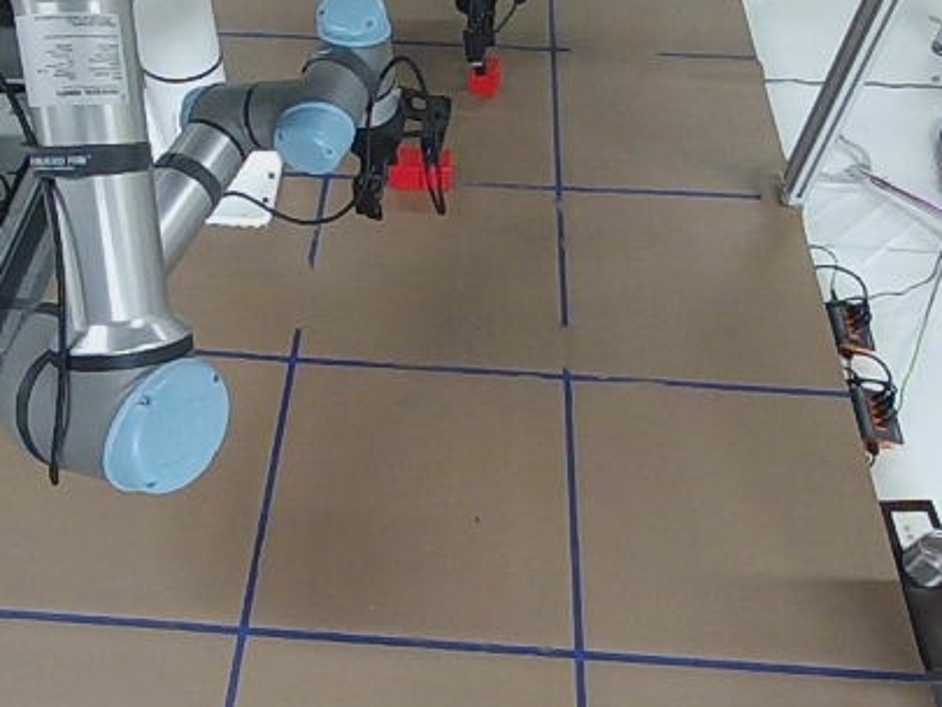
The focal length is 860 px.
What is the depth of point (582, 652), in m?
1.006
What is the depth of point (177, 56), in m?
1.243
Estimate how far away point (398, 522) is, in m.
1.104
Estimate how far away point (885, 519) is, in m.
1.117
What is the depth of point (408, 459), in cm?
115.8
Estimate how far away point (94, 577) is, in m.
1.064
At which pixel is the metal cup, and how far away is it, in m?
(929, 556), 1.086 m
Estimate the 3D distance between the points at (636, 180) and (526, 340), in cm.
42.2
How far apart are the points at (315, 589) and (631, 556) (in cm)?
39.6
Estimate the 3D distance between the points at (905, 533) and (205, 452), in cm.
92.8
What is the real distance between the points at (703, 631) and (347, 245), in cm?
78.0
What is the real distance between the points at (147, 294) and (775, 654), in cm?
81.3
